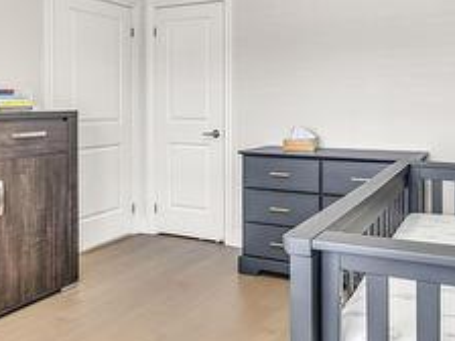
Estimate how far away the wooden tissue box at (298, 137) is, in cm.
321.4
